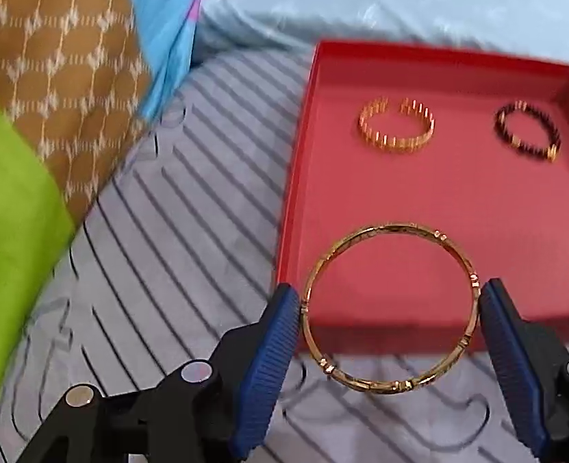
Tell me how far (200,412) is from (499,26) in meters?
0.430

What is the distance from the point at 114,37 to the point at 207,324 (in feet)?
0.724

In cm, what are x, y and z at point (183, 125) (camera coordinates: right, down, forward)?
(-8.7, -8.4, 33.8)

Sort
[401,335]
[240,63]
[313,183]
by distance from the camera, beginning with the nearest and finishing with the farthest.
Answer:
[401,335] < [313,183] < [240,63]

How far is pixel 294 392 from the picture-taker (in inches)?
8.23

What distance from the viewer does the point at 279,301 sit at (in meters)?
0.115

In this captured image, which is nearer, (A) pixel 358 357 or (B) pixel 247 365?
(B) pixel 247 365

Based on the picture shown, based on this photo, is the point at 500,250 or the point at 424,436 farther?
the point at 500,250

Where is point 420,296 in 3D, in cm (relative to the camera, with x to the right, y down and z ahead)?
(7.7, 3.8, 23.2)

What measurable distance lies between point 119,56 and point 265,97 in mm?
131

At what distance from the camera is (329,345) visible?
20.4 centimetres

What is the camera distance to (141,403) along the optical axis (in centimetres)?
8.6

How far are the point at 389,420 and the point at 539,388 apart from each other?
0.143m

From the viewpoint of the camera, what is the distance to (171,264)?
0.260 metres

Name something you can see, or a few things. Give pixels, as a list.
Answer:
- gold bracelet [394, 125]
- thin gold bangle [387, 385]
- dark beaded bracelet [526, 132]

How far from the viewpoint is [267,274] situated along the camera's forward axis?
9.88 inches

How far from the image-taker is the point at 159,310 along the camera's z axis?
0.242m

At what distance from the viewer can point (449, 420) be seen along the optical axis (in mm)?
190
